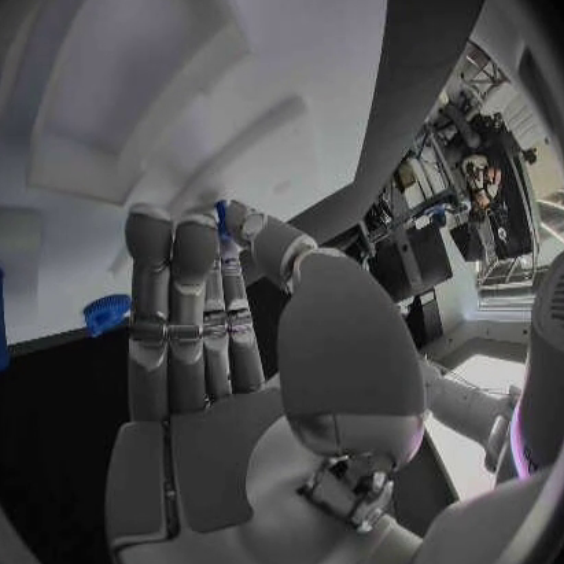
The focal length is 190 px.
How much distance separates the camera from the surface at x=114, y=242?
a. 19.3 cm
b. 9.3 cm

b

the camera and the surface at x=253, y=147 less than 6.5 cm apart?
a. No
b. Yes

a

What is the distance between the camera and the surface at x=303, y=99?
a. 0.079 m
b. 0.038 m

a

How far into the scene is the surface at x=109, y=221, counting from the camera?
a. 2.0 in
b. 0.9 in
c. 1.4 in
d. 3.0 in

d

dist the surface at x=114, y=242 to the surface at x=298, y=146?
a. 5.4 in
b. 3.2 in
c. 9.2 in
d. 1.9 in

a

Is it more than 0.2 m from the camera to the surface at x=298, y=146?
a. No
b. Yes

a

